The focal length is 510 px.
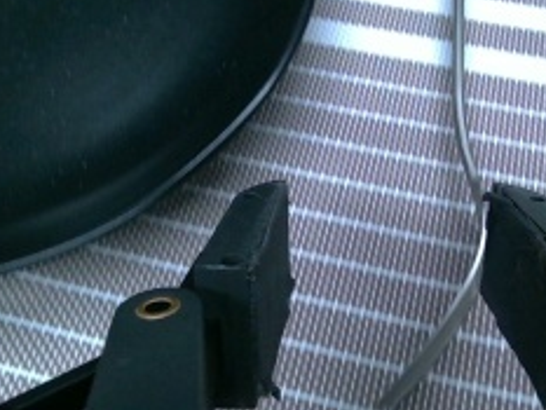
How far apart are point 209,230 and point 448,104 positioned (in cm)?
8.7

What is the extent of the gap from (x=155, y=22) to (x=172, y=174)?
73mm

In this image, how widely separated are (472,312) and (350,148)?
0.062 m

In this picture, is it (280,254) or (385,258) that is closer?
(280,254)

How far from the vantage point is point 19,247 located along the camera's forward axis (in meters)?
0.136

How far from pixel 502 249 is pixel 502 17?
118 millimetres

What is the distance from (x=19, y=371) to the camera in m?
0.151

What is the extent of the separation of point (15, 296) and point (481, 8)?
0.179 meters

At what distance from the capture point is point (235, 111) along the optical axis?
143 millimetres

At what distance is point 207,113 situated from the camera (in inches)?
5.94

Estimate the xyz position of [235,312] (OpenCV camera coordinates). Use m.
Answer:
(-0.005, 0.016, 0.076)

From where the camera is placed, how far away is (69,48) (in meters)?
0.183

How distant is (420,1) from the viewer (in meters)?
0.180

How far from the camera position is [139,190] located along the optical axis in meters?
0.137

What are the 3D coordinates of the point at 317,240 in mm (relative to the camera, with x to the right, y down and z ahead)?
(14, 10, 152)

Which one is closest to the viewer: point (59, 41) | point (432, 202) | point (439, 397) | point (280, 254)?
point (280, 254)

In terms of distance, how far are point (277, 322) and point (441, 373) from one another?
0.220 feet

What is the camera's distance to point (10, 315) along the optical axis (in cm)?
15.8

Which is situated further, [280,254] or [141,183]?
[141,183]

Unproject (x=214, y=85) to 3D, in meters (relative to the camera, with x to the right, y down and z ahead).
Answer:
(-0.017, -0.037, 0.161)

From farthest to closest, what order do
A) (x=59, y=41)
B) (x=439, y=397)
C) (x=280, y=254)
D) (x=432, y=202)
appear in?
(x=59, y=41), (x=432, y=202), (x=439, y=397), (x=280, y=254)

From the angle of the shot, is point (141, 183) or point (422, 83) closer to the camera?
point (141, 183)

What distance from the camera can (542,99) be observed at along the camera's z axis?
15.8 cm
